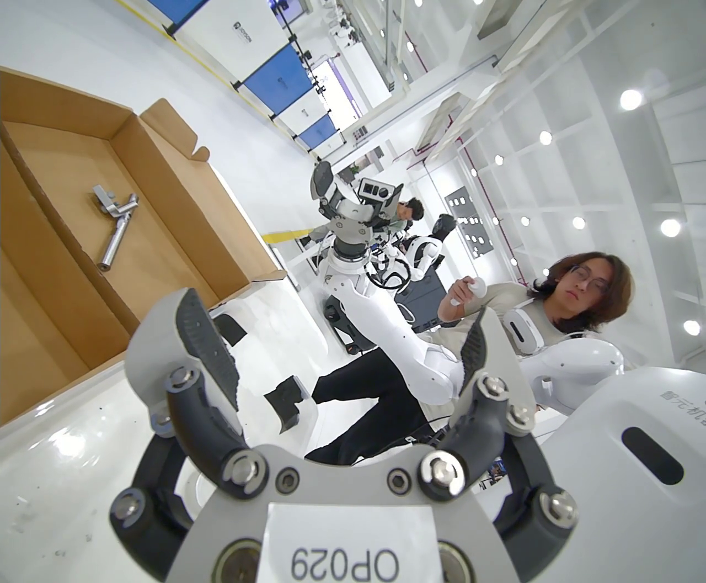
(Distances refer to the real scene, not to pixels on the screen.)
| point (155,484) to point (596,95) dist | 5.3 metres |
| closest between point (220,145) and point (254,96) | point (220,145) |
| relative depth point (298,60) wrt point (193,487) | 3.4 metres |
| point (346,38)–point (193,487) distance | 7.1 metres |
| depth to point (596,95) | 3.1 metres |
